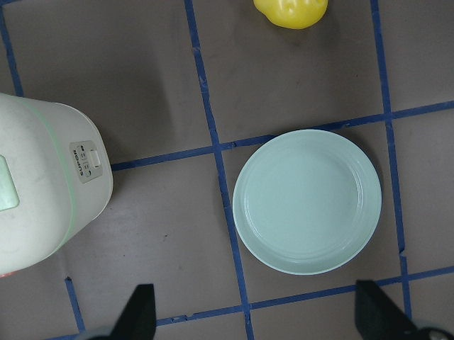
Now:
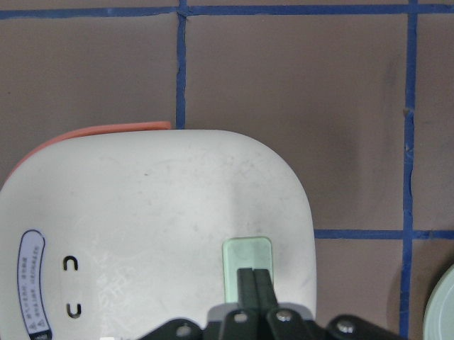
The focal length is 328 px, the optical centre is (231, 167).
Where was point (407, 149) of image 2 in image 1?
[201, 81]
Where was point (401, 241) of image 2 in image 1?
[212, 154]
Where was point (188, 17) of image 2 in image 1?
[3, 6]
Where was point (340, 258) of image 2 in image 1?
[170, 176]
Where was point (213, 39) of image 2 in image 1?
[27, 20]
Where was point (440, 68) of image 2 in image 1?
[213, 9]
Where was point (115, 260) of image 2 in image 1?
out of view
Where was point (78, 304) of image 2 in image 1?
out of view
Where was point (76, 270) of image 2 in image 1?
out of view
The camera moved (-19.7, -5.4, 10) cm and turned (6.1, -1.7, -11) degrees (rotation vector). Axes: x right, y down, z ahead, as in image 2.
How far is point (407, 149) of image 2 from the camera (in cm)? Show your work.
Same point in image 1: (201, 81)
Lens distortion: small
With the camera's turn undone = (201, 81) rotated by (-6.1, 1.7, 11) degrees = (225, 114)
Parallax in x = 225 − 407 = -182 px
Pixels from centre = 225 − 231 = -6 px
Depth = (focal length × move right − pixels from centre × move ahead) ÷ parallax = (328 × (-19.7) − (-6) × 10) ÷ (-182) = (-6461.6 − (-60)) ÷ (-182) = -6401.6 ÷ (-182) = 35.2 cm
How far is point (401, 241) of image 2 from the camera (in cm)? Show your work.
Same point in image 1: (212, 154)
Lens distortion: small
With the camera's turn undone = (212, 154) rotated by (-6.1, 1.7, 11) degrees = (221, 186)
Parallax in x = 221 − 401 = -180 px
Pixels from centre = 221 − 231 = -10 px
Depth = (focal length × move right − pixels from centre × move ahead) ÷ parallax = (328 × (-19.7) − (-10) × 10) ÷ (-180) = (-6461.6 − (-100)) ÷ (-180) = -6361.6 ÷ (-180) = 35.3 cm
